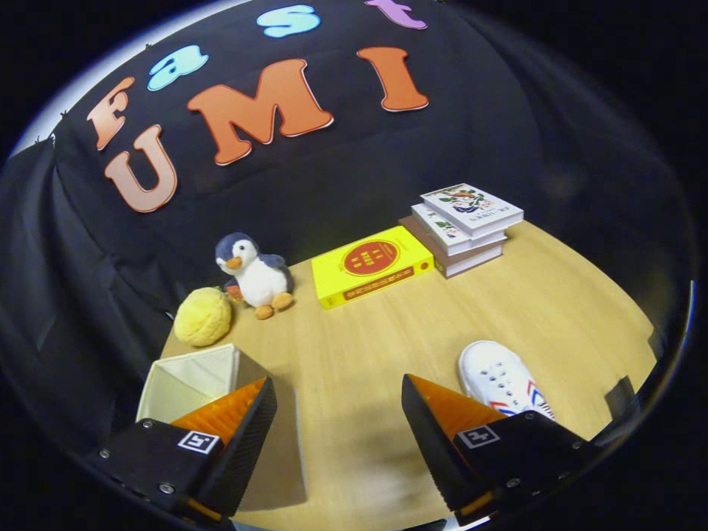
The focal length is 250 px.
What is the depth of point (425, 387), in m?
0.12
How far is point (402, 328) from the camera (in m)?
0.41
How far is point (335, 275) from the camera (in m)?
0.54
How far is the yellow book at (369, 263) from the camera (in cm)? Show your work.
Actual size: about 25.9 cm
Opposite edges: (315, 285), (421, 244)
Apparent size = sqrt((421 - 315)^2 + (285 - 244)^2) = 114 px
Depth = focal length * actual size / apparent size = 250 * 25.9 / 114 = 56.8 cm
